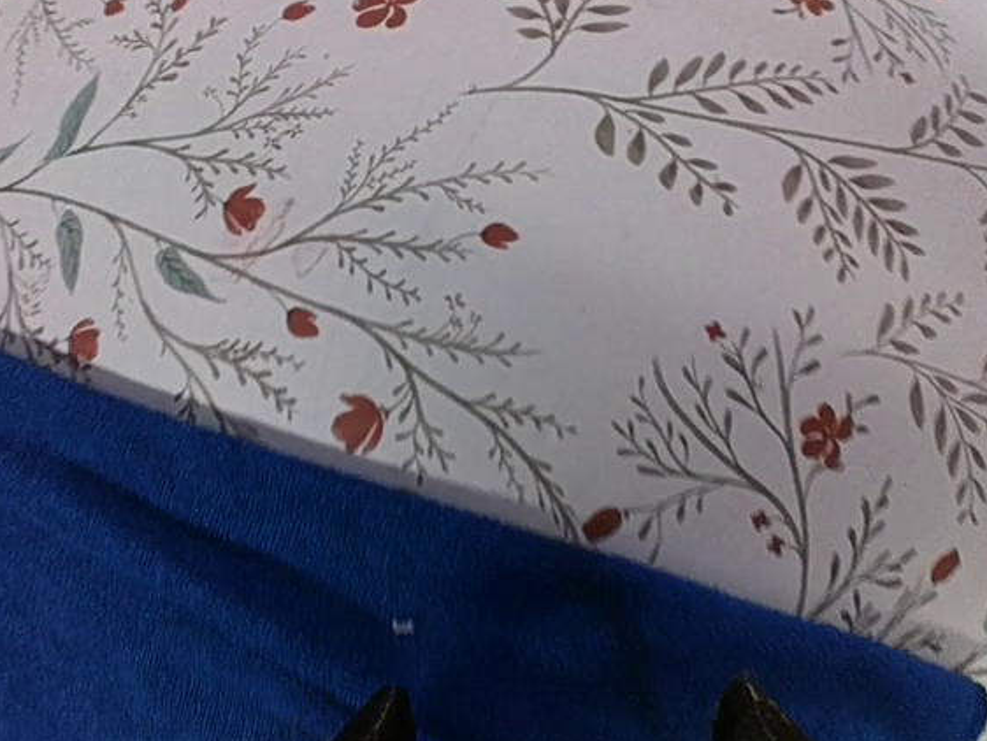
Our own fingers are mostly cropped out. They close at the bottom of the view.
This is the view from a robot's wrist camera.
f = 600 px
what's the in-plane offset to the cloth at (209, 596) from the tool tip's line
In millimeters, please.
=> 75 to the left, 5 up
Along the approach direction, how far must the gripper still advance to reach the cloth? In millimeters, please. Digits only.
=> 19
